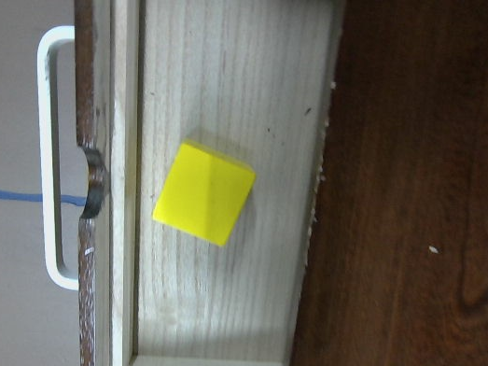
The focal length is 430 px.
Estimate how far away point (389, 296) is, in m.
0.242
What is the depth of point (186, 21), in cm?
27.5
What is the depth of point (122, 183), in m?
0.263
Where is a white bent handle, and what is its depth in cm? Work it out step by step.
Position in the image: (59, 36)
Edge pixels: (55, 27), (59, 285)
Apparent size = √((59 − 55)² + (285 − 27)²) = 258 px
Physical size ≈ 15.9 cm
Depth = focal length × physical size ÷ apparent size = 430 × 15.9 ÷ 258 = 26.5 cm
